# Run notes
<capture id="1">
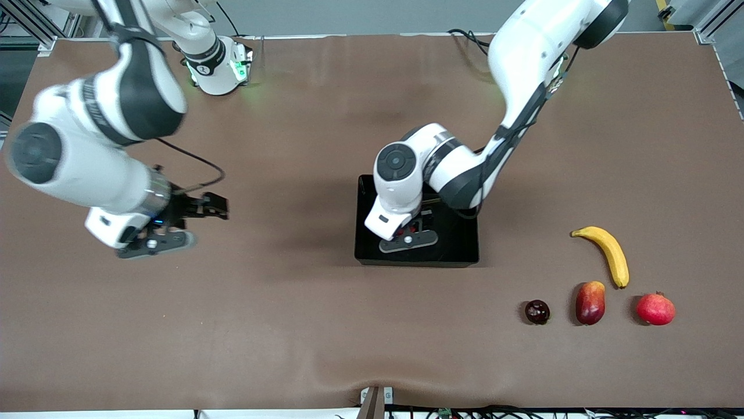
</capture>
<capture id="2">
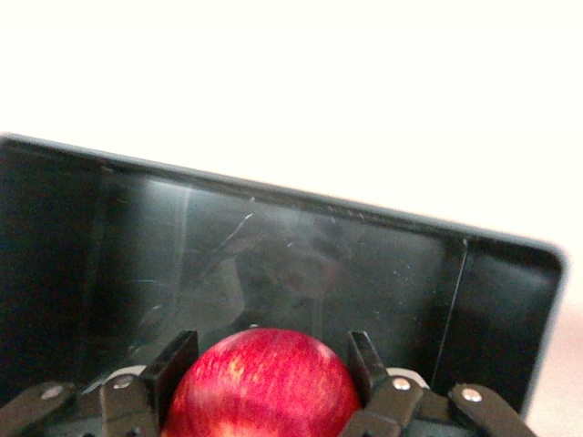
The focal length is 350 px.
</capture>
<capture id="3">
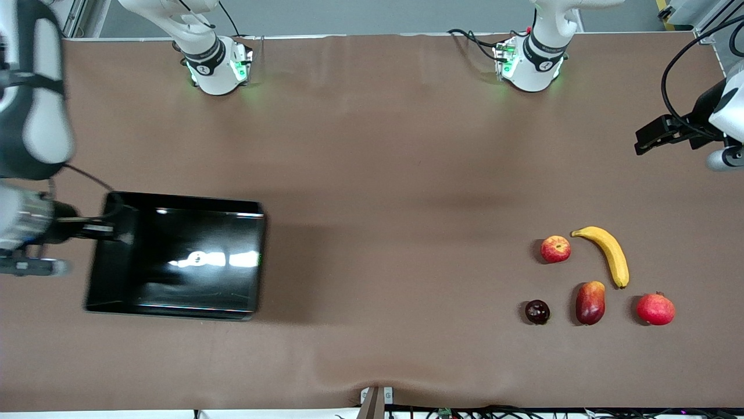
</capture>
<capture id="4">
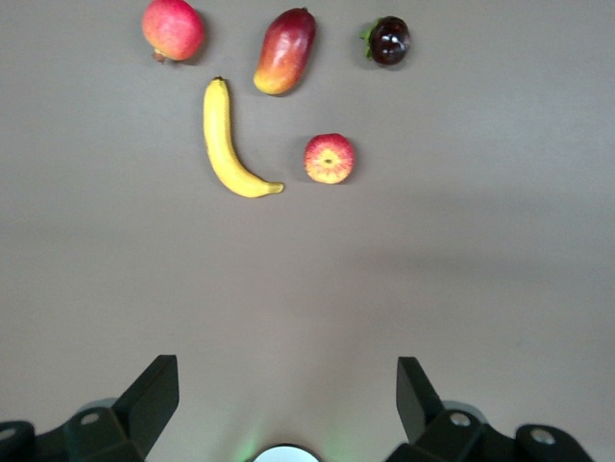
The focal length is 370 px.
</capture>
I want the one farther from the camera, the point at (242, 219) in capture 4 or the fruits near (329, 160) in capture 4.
the point at (242, 219) in capture 4
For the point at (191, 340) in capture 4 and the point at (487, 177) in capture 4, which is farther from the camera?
the point at (191, 340) in capture 4
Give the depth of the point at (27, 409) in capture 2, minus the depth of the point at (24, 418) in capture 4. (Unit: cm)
-64.5 cm
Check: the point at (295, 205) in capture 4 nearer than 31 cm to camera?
no
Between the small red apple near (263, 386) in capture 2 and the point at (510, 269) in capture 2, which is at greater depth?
the point at (510, 269) in capture 2
